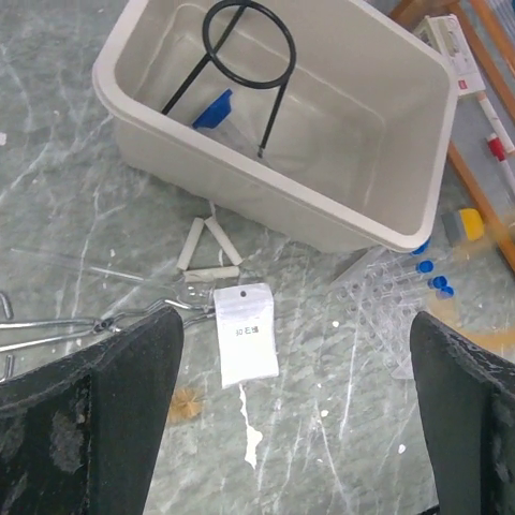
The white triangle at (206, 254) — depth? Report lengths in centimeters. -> 46.2
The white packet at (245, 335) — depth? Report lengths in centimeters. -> 44.8
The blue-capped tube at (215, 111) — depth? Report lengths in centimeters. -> 44.9
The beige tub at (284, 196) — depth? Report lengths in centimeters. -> 36.0
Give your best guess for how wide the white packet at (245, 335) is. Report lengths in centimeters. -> 5.4
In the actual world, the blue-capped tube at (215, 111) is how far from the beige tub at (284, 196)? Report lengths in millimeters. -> 150
